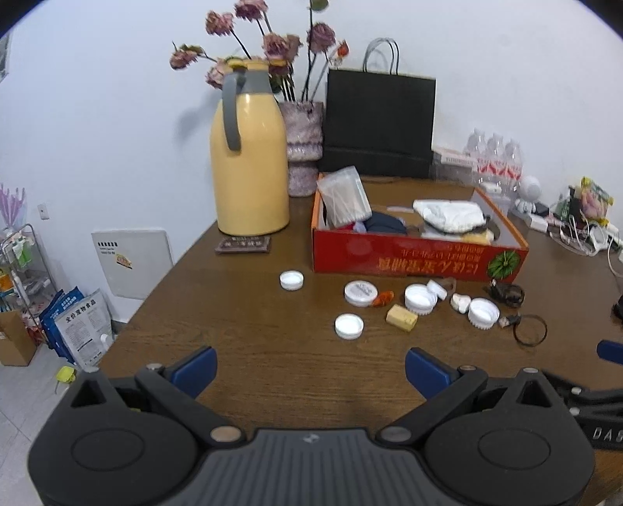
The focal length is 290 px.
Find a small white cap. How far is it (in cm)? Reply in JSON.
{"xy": [349, 325], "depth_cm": 30.3}
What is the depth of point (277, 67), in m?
0.463
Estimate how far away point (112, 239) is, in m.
0.968
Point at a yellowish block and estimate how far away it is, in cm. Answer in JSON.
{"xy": [399, 317], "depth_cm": 31.1}
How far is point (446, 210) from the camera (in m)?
0.403
